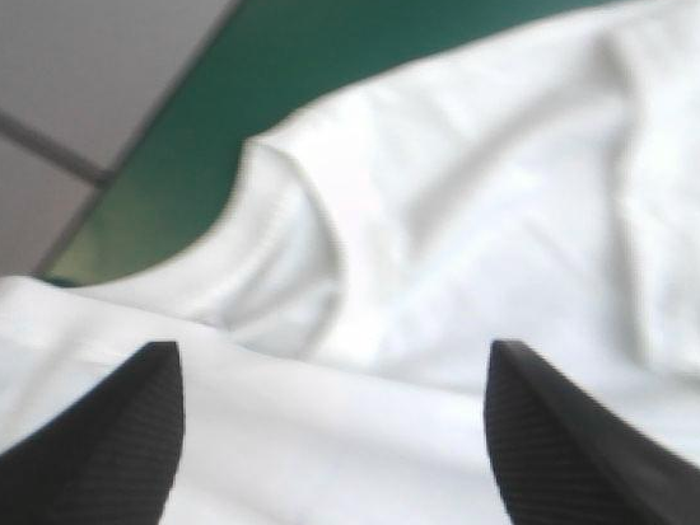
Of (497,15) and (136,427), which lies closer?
(136,427)

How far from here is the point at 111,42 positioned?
299 mm

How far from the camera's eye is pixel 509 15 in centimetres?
29.9

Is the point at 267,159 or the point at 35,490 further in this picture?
the point at 267,159

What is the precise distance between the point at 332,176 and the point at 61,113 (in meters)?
0.14

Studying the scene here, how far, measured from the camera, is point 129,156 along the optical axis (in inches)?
11.68

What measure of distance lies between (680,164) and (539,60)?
8.3cm

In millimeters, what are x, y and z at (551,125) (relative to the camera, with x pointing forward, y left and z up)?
(299, -96, 65)

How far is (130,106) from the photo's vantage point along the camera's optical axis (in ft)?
0.98

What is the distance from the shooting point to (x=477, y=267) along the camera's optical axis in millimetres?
294

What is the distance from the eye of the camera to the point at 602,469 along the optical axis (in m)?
0.08

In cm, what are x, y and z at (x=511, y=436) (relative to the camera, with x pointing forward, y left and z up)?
(10.8, -2.7, -2.9)

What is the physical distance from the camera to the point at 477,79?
297 mm

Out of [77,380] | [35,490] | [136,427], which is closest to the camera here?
[35,490]

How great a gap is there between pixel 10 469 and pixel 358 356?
218 mm

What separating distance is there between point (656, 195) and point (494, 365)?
0.23 metres

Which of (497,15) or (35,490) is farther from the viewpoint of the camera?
(497,15)

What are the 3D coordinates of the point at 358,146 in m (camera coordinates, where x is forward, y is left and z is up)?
(0.292, -0.004, 0.055)

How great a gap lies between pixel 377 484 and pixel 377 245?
105mm

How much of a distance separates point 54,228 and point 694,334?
0.30m

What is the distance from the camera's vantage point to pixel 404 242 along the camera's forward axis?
0.29 meters

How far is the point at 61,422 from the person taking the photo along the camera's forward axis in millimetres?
87

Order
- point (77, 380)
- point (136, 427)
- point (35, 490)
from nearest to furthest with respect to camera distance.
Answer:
point (35, 490)
point (136, 427)
point (77, 380)
